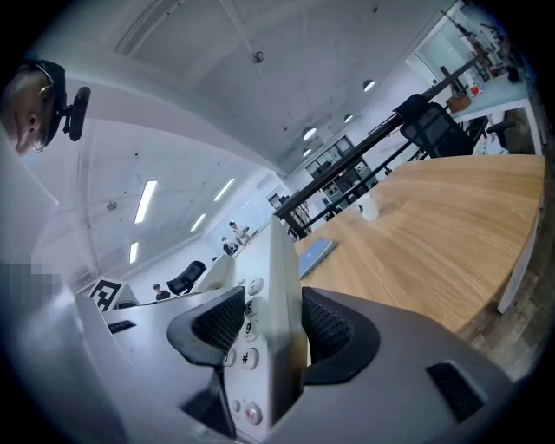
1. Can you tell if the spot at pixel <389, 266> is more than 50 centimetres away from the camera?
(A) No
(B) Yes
(A) No
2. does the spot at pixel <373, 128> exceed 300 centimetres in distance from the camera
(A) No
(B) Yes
(B) Yes
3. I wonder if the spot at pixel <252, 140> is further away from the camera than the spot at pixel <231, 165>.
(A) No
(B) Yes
(A) No
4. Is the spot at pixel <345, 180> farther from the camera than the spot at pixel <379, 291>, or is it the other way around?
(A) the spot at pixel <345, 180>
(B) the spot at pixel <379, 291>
(A) the spot at pixel <345, 180>
